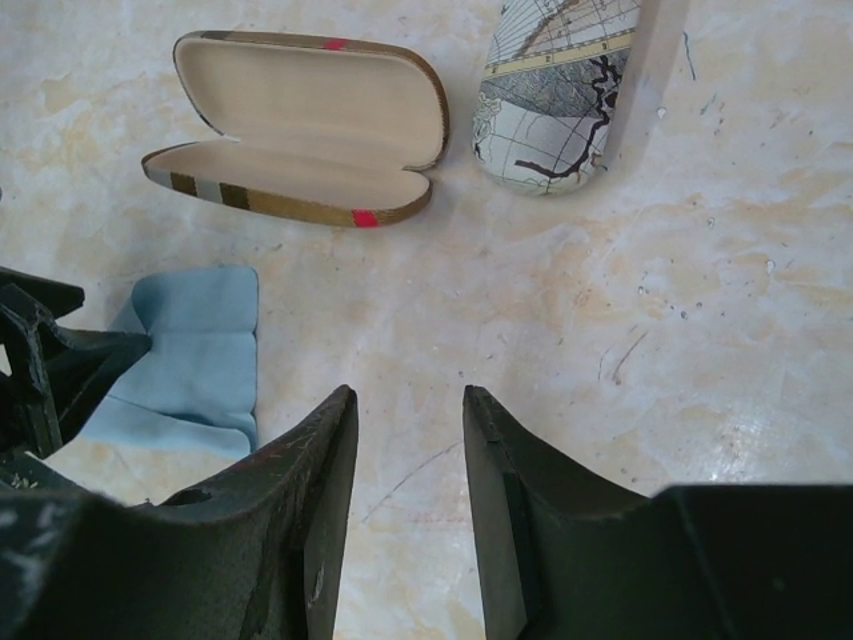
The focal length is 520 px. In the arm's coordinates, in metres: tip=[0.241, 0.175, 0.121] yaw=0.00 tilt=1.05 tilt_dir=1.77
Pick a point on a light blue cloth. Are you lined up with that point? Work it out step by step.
Light blue cloth: at (188, 396)
Spot straight below the gripper: (491, 396)
Gap right in the image ≈ -0.185 m
Gap up in the image ≈ -0.001 m
Image right, in the arm's axes = (cos(yaw), sin(yaw)) = (cos(0.00), sin(0.00)) = (1.000, 0.000)
Image up, in the arm's axes = (-sin(yaw), cos(yaw)) = (0.000, 1.000)
Move = gap right × image right + gap up × image up = -0.185 × (1.000, 0.000) + (-0.001) × (0.000, 1.000) = (-0.185, -0.001) m
Goal = tip + move = (0.241, 0.175) + (-0.185, -0.001) = (0.056, 0.174) m
Distance to move = √((-0.185)² + (-0.001)²) = 0.185 m
Lined up (within 0.02 m)? 0.185 ≥ 0.02, so no
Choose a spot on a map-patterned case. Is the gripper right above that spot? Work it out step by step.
Map-patterned case: at (557, 54)
Spot straight below the gripper: (491, 396)
Gap right in the image ≈ 0.040 m
Gap up in the image ≈ 0.142 m
Image right, in the arm's axes = (cos(yaw), sin(yaw)) = (cos(0.00), sin(0.00)) = (1.000, 0.000)
Image up, in the arm's axes = (-sin(yaw), cos(yaw)) = (0.000, 1.000)
Move = gap right × image right + gap up × image up = 0.040 × (1.000, 0.000) + 0.142 × (0.000, 1.000) = (0.040, 0.142) m
Goal = tip + move = (0.241, 0.175) + (0.040, 0.142) = (0.281, 0.317) m
Distance to move = √(0.040² + 0.142²) = 0.148 m
Lined up (within 0.02 m)? 0.148 ≥ 0.02, so no
